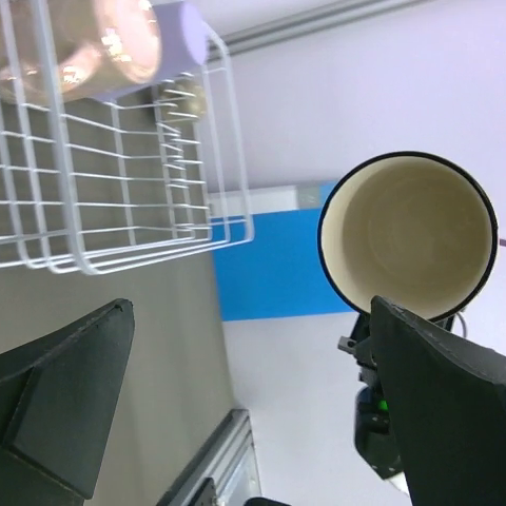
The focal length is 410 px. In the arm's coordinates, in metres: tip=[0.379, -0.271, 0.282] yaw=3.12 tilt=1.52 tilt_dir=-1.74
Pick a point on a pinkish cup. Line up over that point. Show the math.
Pinkish cup: at (104, 42)
Going straight down, the gripper lands: left of the image
Error right in the image ≈ 0.002 m
Error up in the image ≈ 0.235 m
Image right, in the arm's axes = (cos(yaw), sin(yaw)) = (cos(3.12), sin(3.12)) = (-1.000, 0.022)
Image up, in the arm's axes = (-sin(yaw), cos(yaw)) = (-0.022, -1.000)
Move = error right × image right + error up × image up = 0.002 × (-1.000, 0.022) + 0.235 × (-0.022, -1.000) = (-0.007, -0.235) m
Target = tip + move = (0.379, -0.271) + (-0.007, -0.235) = (0.372, -0.506) m
Length of the move = √((-0.007)² + (-0.235)²) = 0.235 m
Already lined up (within 0.02 m)? 0.235 ≥ 0.02, so no
